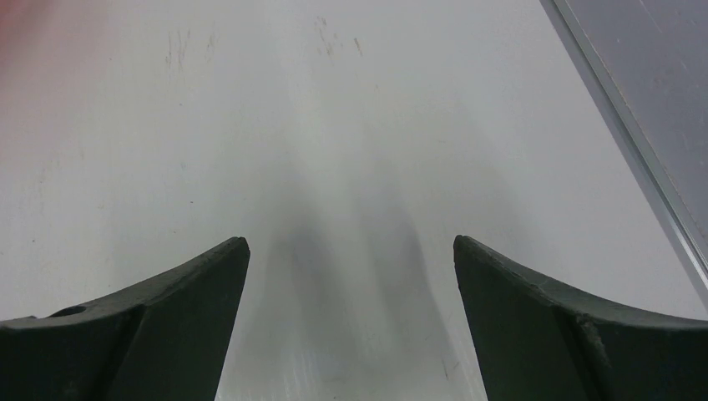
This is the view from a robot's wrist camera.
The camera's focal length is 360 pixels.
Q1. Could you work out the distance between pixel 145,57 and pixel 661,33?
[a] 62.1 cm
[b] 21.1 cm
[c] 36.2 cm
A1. c

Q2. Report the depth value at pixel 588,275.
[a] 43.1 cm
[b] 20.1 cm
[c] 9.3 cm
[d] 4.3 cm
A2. b

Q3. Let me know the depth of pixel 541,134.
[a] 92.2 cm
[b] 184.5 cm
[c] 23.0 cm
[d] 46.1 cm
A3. c

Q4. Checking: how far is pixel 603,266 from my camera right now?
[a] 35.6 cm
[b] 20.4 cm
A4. b

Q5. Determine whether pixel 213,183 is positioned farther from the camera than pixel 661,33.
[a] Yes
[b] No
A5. b

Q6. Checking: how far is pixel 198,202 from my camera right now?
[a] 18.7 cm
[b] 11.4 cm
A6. a

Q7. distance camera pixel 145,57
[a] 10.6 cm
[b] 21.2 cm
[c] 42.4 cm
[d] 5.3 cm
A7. b

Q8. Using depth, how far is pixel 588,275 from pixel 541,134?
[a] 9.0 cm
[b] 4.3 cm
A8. a

